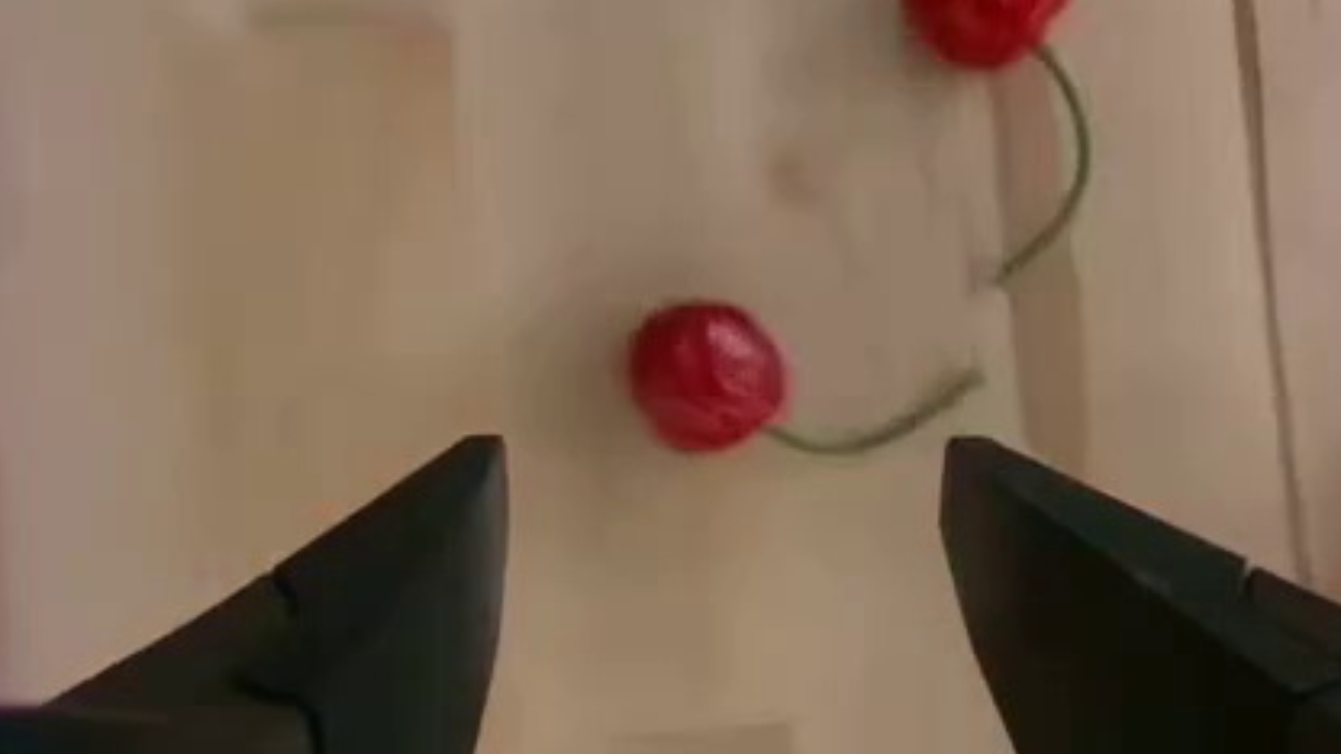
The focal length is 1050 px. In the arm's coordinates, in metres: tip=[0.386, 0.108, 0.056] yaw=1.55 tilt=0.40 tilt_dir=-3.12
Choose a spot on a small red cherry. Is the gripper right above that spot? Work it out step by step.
Small red cherry: pixel (704, 356)
Where the gripper would land: (730, 438)
Offset right in the image ≈ -0.004 m
Offset up in the image ≈ 0.013 m
Image right, in the arm's axes = (cos(yaw), sin(yaw)) = (cos(1.55), sin(1.55)) = (0.021, 1.000)
Image up, in the arm's axes = (-sin(yaw), cos(yaw)) = (-1.000, 0.021)
Move = offset right × image right + offset up × image up = -0.004 × (0.021, 1.000) + 0.013 × (-1.000, 0.021) = (-0.013, -0.004) m
Goal = tip + move = (0.386, 0.108) + (-0.013, -0.004) = (0.373, 0.104) m
Distance to move = √((-0.013)² + (-0.004)²) = 0.014 m
Lined up (within 0.02 m)? 0.014 < 0.02, so yes
